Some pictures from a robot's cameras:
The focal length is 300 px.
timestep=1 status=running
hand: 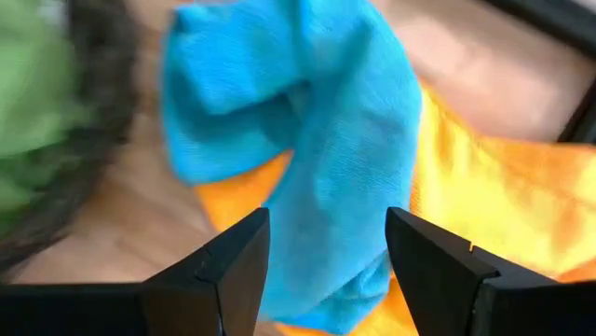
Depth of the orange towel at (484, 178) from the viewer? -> 19.9 cm
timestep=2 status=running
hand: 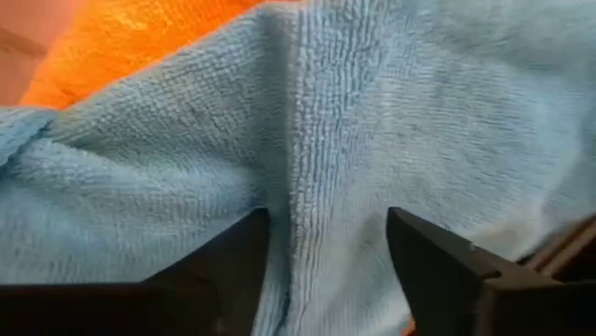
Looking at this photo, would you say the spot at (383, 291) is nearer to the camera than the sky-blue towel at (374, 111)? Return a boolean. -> False
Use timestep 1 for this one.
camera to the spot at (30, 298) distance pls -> 3.5 cm
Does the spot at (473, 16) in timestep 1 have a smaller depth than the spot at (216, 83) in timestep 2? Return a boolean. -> False
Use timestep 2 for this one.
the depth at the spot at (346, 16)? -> 8.4 cm
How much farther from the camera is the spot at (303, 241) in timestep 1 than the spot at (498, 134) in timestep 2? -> 6.4 cm
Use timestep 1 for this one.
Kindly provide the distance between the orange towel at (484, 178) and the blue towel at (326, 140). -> 11.4 cm
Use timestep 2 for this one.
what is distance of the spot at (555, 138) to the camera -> 12.0 cm
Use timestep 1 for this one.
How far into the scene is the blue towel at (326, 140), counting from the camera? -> 16.7 cm
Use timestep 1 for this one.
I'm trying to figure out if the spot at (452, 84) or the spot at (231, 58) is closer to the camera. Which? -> The spot at (231, 58)
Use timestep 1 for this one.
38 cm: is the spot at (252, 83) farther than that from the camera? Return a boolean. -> False
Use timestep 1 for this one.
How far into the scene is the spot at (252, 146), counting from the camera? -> 20.4 cm
